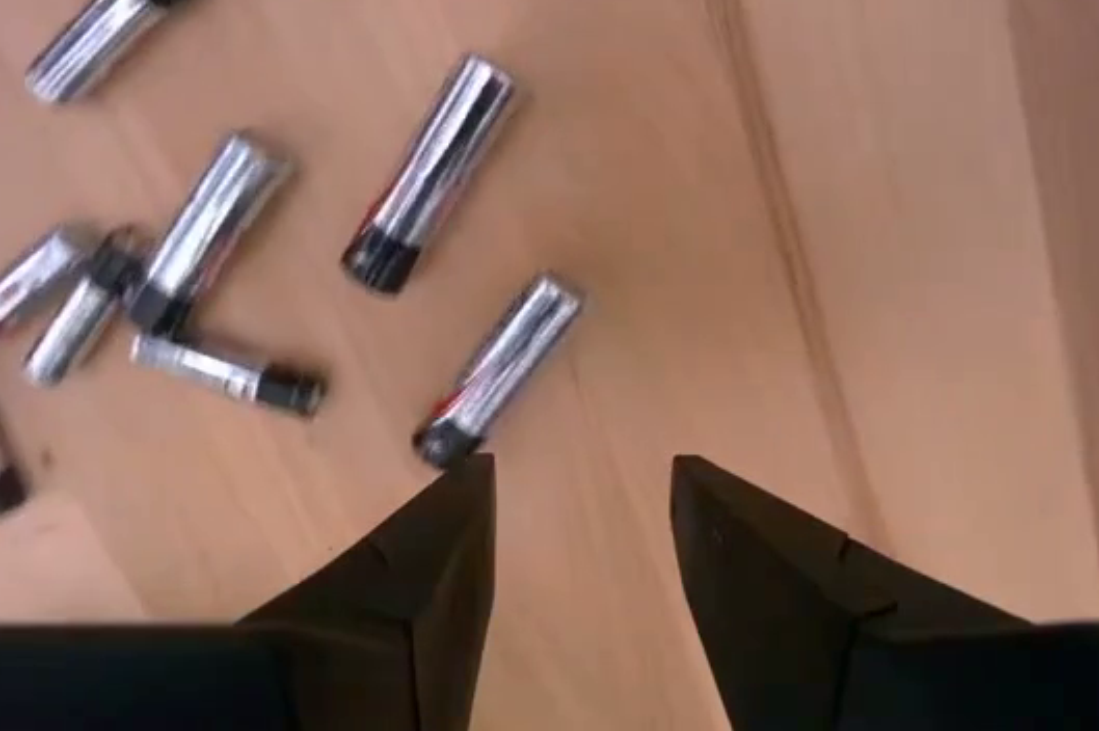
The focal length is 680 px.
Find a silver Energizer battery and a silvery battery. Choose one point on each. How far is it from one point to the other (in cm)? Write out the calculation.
Silver Energizer battery: pixel (451, 142), depth ≈ 12.8 cm
Silvery battery: pixel (55, 258), depth ≈ 14.8 cm
Difference in the image plane ≈ 9.3 cm
Depth difference = 14.8 - 12.8 = 2.0 cm
Distance = √(difference in the image plane² + depth difference²) = √(9.3² + 2.0²) = 9.5 cm
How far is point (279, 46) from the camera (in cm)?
13.4
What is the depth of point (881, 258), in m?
0.132
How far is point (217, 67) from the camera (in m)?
0.137
